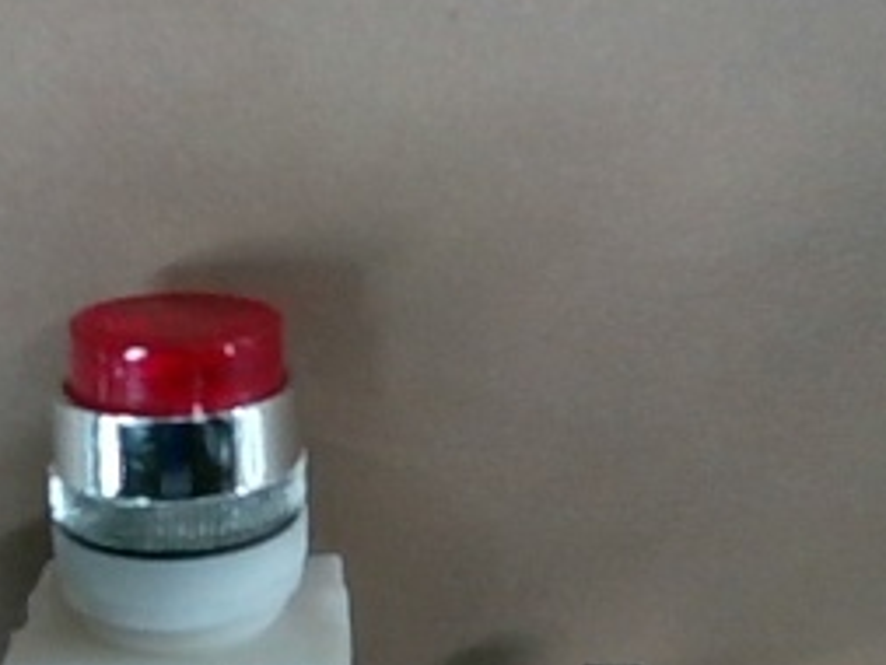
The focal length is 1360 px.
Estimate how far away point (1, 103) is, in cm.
15.4
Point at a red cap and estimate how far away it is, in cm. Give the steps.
Location: (180, 351)
Edges: (71, 355), (281, 355)
Apparent size = 281 − 71 = 210 px
True size ≈ 2.1 cm
Distance = focal length × true size / apparent size = 1360 × 2.1 / 210 = 13.6 cm
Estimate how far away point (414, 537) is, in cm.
16.3
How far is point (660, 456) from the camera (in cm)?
16.2
